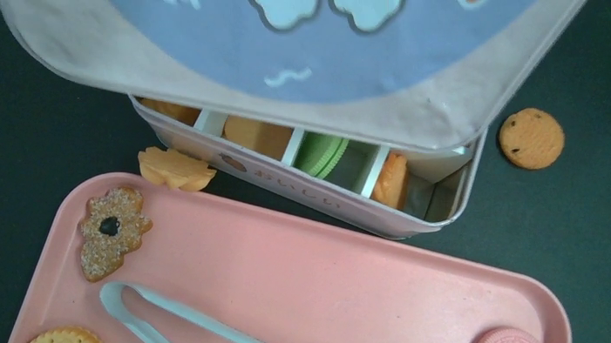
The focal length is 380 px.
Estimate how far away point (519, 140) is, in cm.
24.7
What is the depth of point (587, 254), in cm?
24.2
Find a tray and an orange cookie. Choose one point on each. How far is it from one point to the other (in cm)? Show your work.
Tray: pixel (369, 305), depth ~ 22.5 cm
Orange cookie: pixel (531, 132), depth ~ 24.8 cm
Difference across the image ~ 15.5 cm
Depth difference = 24.8 - 22.5 = 2.3 cm
Straight-line distance = sqrt(difference across the image**2 + depth difference**2) = sqrt(15.5**2 + 2.3**2) = 15.7 cm
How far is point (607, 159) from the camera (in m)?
0.26
